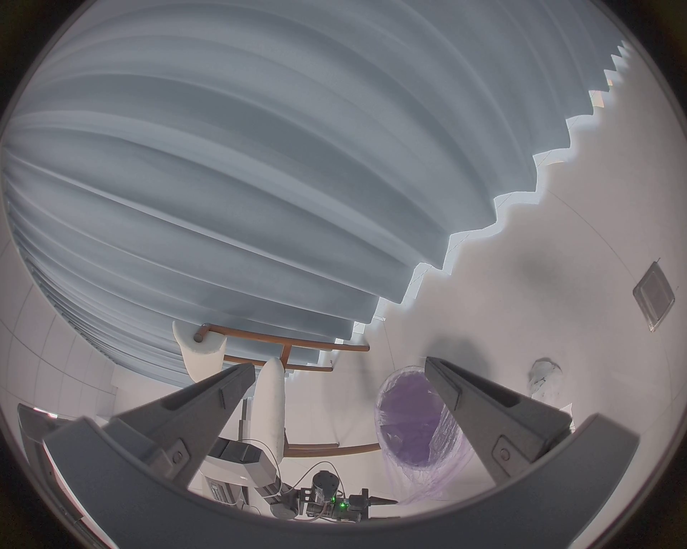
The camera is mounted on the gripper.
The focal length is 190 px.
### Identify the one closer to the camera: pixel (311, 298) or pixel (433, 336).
It looks like pixel (433, 336) is nearer.

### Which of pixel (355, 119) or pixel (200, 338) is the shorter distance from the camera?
Closer: pixel (355, 119)

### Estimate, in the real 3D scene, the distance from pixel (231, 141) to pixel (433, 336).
Looks like 754 mm.

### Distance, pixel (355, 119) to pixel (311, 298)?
Roughly 561 mm in a straight line.

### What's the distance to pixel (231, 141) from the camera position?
Around 263 mm.

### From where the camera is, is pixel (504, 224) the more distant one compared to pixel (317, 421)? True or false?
false

